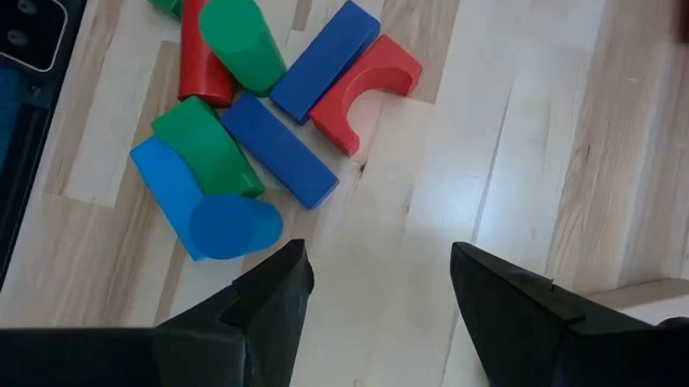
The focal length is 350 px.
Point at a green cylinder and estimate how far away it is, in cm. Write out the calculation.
Location: (235, 31)
Opposite edges: (219, 57), (269, 32)
Size in the image = sqrt((269 - 219)^2 + (57 - 32)^2) = 56 px
Physical size ≈ 2.6 cm
Distance from the camera = focal length * physical size / size in the image = 350 * 2.6 / 56 = 16.2 cm
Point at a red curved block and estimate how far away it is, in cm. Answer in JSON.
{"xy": [385, 69], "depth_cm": 18.9}
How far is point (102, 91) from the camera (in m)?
0.220
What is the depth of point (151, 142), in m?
0.200
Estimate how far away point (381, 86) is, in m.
0.211
